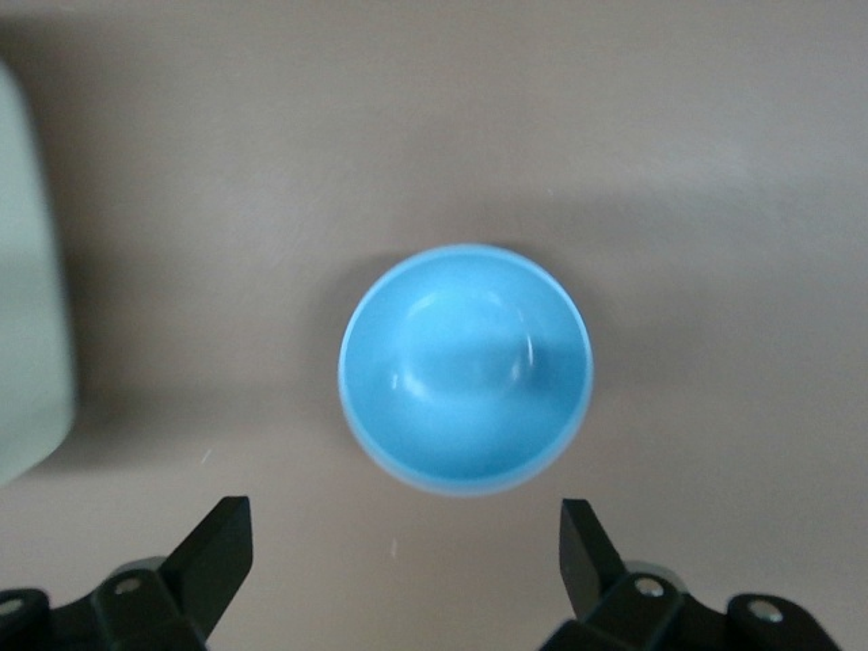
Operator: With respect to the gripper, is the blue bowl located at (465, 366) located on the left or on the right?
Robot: right
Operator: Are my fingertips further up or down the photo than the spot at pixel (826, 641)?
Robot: up
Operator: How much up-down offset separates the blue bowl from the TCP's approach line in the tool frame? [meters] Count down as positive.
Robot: -0.028
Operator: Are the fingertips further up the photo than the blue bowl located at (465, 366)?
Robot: no
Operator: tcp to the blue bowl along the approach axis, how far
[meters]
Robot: 0.150
